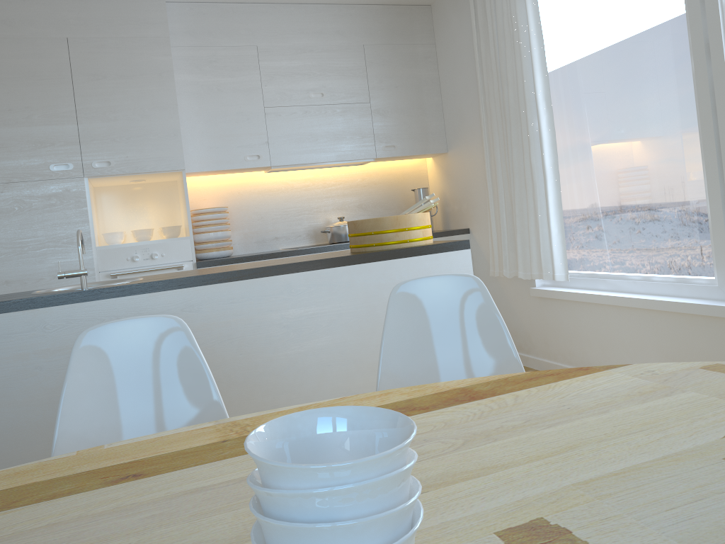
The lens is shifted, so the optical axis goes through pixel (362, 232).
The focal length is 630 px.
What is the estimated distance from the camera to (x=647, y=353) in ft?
10.4

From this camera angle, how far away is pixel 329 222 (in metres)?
4.95

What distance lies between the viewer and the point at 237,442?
1.04 meters

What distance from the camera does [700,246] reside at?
2908 millimetres

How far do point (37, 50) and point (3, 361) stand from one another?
2.39m

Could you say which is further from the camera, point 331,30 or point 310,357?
point 331,30

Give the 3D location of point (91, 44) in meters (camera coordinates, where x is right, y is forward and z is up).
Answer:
(-1.66, 3.85, 1.15)

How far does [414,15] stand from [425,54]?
0.31 m

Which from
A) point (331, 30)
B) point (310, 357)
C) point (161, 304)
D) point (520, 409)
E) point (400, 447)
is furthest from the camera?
point (331, 30)

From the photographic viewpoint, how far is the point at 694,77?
2.82 metres

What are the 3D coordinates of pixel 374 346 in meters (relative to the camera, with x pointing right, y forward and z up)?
(0.05, 2.50, -0.45)

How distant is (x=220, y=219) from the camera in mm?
4396

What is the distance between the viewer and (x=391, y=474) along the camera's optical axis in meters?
0.50

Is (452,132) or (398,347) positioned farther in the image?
(452,132)

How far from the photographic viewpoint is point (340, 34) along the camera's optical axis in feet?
15.1

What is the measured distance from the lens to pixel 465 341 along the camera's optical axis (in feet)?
5.64

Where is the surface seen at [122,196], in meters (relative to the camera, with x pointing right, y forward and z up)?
(-1.70, 4.42, 0.25)

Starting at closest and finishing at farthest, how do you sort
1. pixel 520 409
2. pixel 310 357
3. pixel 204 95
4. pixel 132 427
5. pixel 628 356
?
pixel 520 409
pixel 132 427
pixel 310 357
pixel 628 356
pixel 204 95

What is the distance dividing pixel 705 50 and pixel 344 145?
8.14 ft

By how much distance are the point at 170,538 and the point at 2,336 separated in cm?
164

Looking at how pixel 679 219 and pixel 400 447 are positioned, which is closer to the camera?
pixel 400 447

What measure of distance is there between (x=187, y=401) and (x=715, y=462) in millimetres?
1164

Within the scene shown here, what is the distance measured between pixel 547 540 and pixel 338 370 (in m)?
1.86
